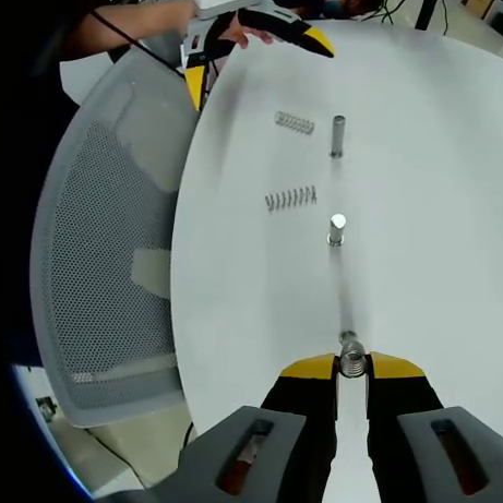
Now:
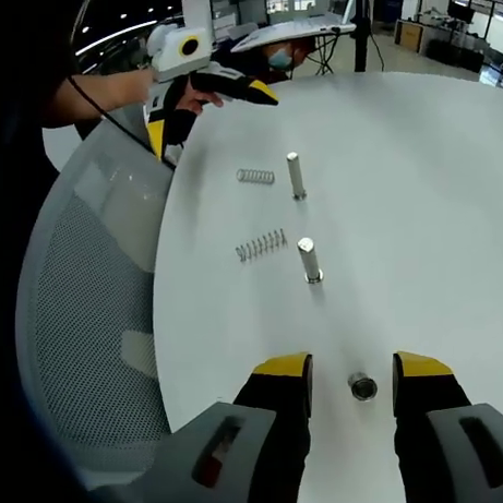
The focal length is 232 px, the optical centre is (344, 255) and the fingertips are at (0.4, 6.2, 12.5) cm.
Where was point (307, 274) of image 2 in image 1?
[329, 236]
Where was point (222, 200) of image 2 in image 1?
[255, 139]
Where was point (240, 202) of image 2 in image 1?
[274, 146]
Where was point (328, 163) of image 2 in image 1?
[372, 126]
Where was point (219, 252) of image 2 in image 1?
[246, 195]
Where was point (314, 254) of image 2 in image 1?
[343, 229]
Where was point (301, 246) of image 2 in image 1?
[334, 221]
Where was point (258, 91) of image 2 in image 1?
[313, 39]
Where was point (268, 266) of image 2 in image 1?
[293, 219]
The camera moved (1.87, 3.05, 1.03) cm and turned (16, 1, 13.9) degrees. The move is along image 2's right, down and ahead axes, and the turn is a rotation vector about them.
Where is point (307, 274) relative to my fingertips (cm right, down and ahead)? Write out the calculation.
Match in image 1: (329, 236)
Lens distortion: small
Without the rotation = (329, 236) rotated by (-16, -1, -13.9) degrees = (328, 306)
Disparity in y = 306 − 274 = 32 px
Pixels from centre = 306 − 255 = 51 px
Depth = (focal length × move down − pixels from centre × move ahead) ÷ disparity = (232 × 3.05 − 51 × 1.03) ÷ 32 = (707.6 − 52.53) ÷ 32 = 655.07 ÷ 32 = 20.5 cm
Right of the camera = (x − centre x) × depth ÷ focal length = (307 − 344) × 20.5 ÷ 232 = -3.3 cm
Down from the camera = (y − centre y) × depth ÷ focal length = (274 − 255) × 20.5 ÷ 232 = 1.7 cm
Offset = (right, down, depth) − fingertips = (-3.3, 1.7, 20.5) − (0.4, 6.2, 12.5) = (-3.7, -4.5, 8.0) cm
Is that point where the fingertips would close? no
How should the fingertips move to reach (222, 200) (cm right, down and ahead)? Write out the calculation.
Match in image 1: (255, 139)
Lens distortion: too large to triangulate
Estimated depth ≈ 25.6 cm
Right of the camera ≈ -15.4 cm
Down from the camera ≈ -6.9 cm
Offset = (right, down, depth) − fingertips = (-15.4, -6.9, 25.6) − (0.4, 6.2, 12.5) = (-15.8, -13.1, 13.1) cm
Is that point where the fingertips would close? no
